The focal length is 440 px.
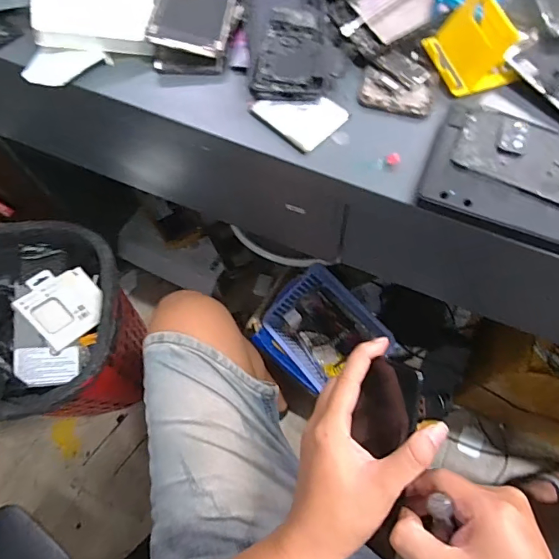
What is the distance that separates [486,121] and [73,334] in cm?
69.7

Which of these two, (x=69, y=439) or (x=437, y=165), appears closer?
(x=437, y=165)

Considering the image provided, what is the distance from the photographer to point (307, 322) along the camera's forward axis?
0.873 metres

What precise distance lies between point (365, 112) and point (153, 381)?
379 millimetres

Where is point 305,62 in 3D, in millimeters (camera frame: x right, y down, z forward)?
(25, -202, 414)

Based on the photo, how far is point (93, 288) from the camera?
32.47 inches

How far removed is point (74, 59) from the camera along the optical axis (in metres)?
0.435

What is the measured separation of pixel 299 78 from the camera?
41.0 centimetres

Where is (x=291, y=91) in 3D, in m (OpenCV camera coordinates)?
(0.012, -0.174, 0.411)

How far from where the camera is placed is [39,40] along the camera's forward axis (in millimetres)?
417

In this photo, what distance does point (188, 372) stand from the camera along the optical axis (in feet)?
1.669

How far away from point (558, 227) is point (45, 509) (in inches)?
39.81

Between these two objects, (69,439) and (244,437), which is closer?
(244,437)

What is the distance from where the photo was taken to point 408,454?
0.325 metres

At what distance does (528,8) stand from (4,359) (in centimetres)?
81.3

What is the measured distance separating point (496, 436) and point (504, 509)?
2.503 ft

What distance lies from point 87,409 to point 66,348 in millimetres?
160

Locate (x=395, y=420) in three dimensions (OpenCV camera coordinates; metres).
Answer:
(0.101, 0.122, 0.375)

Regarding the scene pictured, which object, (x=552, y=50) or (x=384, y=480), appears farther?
(x=552, y=50)

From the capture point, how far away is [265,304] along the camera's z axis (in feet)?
2.834

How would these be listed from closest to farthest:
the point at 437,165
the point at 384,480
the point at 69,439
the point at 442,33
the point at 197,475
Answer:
1. the point at 384,480
2. the point at 437,165
3. the point at 442,33
4. the point at 197,475
5. the point at 69,439

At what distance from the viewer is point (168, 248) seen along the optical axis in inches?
42.87

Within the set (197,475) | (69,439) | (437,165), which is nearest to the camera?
(437,165)
